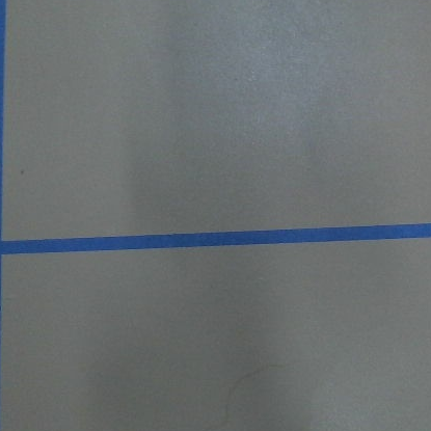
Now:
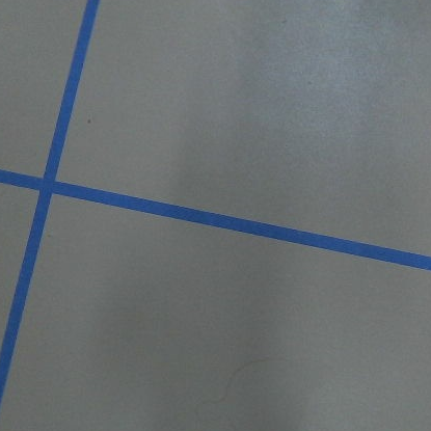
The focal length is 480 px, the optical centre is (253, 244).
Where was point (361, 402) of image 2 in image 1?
[367, 390]
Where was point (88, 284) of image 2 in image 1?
[60, 337]
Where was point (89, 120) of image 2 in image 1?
[22, 171]
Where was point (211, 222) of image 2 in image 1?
[170, 244]
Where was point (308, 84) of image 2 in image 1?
[235, 81]
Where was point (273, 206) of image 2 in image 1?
[229, 212]
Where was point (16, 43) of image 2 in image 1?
out of view
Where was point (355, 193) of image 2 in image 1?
[309, 179]
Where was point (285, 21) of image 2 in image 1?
[196, 23]
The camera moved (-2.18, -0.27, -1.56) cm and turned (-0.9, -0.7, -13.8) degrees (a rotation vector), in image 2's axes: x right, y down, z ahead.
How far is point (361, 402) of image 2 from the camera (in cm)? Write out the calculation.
In image 1: (367, 390)
Lens distortion: small
Corrected for the turn = (367, 390) rotated by (0.9, 0.7, 13.8) degrees = (335, 406)
Disparity in x = 335 - 361 = -26 px
Pixels from centre = 335 - 253 = 82 px
Depth = (focal length * move right - pixels from centre * move ahead) / disparity = (480 * (-2.18) - 82 * (-1.56)) / (-26) = (-1046.4 - (-127.92)) / (-26) = -918.48 / (-26) = 35.3 cm
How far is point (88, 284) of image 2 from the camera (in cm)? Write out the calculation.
In image 1: (60, 337)
Lens distortion: small
Corrected for the turn = (60, 337) rotated by (0.9, 0.7, 13.8) degrees = (52, 281)
Disparity in x = 52 - 88 = -36 px
Pixels from centre = 52 - 253 = -201 px
Depth = (focal length * move right - pixels from centre * move ahead) / disparity = (480 * (-2.18) - (-201) * (-1.56)) / (-36) = (-1046.4 - 313.56) / (-36) = -1359.96 / (-36) = 37.8 cm
